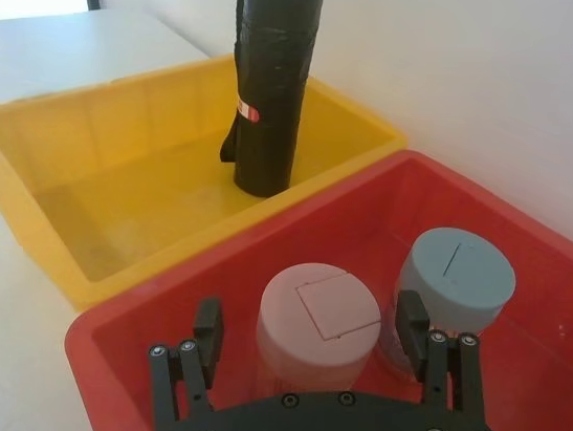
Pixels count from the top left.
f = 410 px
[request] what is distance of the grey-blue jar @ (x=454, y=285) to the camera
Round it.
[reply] 17 centimeters
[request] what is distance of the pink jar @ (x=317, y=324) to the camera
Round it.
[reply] 15 centimeters
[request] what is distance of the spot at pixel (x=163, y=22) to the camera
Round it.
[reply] 57 centimeters
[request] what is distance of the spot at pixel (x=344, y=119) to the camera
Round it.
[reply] 30 centimeters
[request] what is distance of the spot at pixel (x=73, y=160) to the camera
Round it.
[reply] 30 centimeters
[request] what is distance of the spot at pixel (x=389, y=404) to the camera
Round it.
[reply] 11 centimeters
